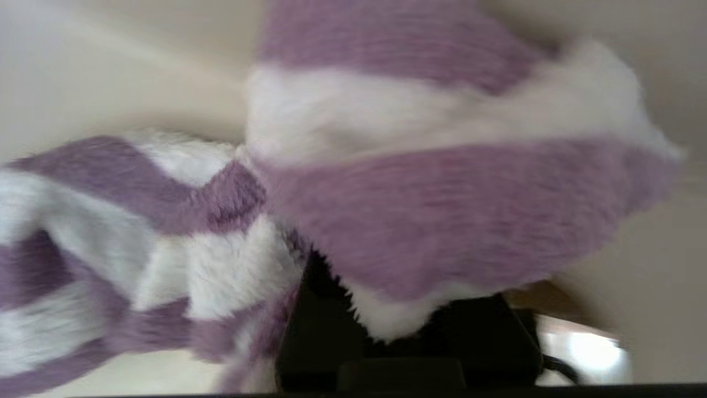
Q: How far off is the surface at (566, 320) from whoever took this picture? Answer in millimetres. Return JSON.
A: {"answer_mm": 131}
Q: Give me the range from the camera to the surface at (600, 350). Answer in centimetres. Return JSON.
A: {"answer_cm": 12.8}
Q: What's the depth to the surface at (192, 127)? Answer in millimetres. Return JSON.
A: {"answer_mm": 175}
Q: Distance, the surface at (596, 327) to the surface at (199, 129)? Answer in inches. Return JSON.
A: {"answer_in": 7.5}
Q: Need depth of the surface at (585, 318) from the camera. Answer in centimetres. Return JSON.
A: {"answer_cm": 13.3}
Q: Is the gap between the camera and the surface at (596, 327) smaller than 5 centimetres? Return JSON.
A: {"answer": false}
